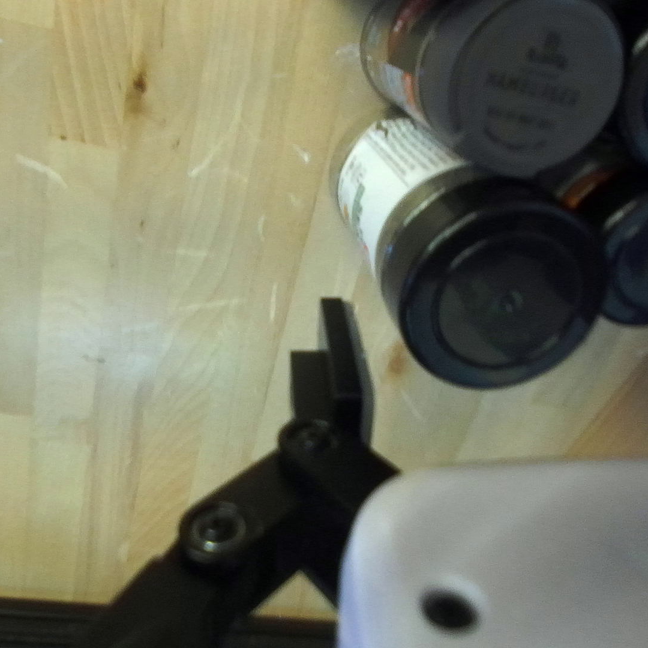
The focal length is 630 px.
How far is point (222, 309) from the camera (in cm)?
30.0
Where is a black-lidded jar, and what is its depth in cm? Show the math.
Pixel: (488, 266)
Edge pixels: (408, 346), (498, 176)
Size in pixels = sqrt((498 - 408)^2 + (346 - 176)^2) = 192 px
True size: about 4.9 cm
Depth = focal length * true size / size in pixels = 630 * 4.9 / 192 = 16.1 cm
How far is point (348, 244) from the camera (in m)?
0.289
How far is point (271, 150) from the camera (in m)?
0.267
